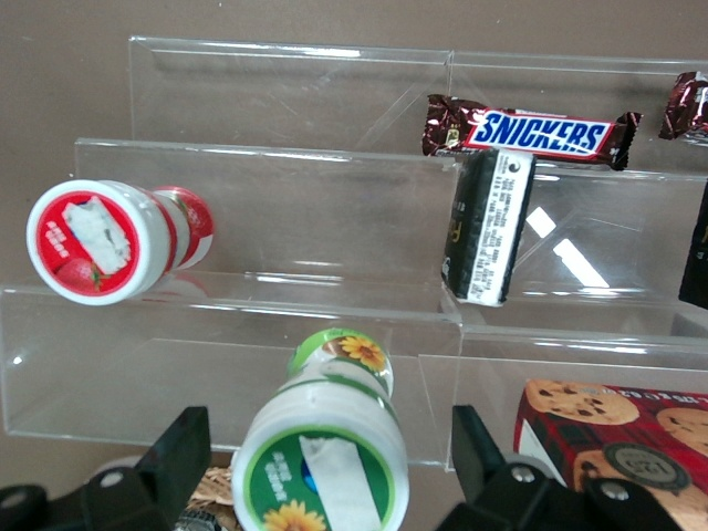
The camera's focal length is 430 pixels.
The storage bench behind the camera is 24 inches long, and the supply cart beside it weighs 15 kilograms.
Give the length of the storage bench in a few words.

24 inches

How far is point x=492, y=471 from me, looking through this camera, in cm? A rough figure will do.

10 cm.

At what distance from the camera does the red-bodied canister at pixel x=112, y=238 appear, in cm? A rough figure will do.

18 cm.

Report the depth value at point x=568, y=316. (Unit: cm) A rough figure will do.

30 cm.

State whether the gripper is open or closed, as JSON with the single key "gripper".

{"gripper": "open"}

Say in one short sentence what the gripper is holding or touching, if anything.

The gripper does not appear to be holding anything.

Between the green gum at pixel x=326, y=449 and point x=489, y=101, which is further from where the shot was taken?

Point x=489, y=101.

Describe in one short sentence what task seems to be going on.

Snack items seem to be being picked from or placed on a clear tiered display rack.

